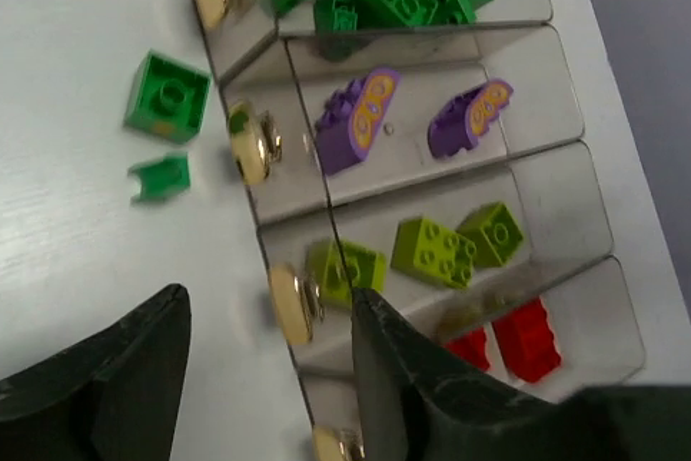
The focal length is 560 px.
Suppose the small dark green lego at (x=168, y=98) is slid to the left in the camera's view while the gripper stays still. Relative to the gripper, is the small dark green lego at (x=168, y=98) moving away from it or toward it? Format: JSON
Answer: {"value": "away from it"}
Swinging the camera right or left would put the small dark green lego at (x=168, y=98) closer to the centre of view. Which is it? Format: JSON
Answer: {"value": "left"}
